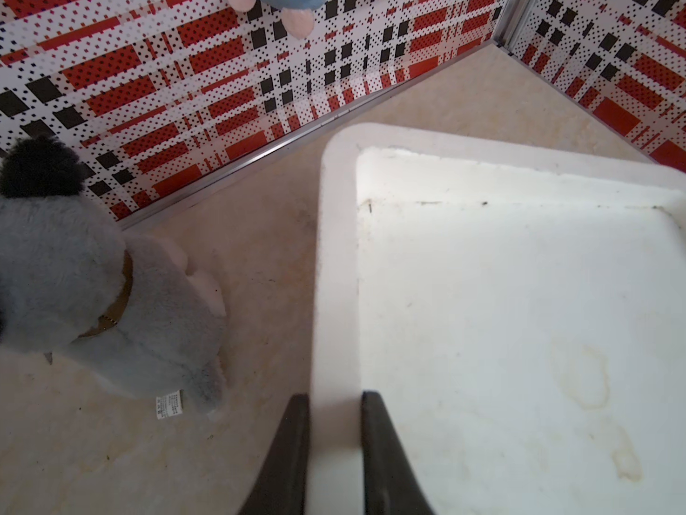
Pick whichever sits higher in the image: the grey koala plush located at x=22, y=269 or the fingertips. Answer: the grey koala plush located at x=22, y=269
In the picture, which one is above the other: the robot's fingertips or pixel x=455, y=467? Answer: the robot's fingertips
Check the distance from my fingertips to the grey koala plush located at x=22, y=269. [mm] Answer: 210 millimetres
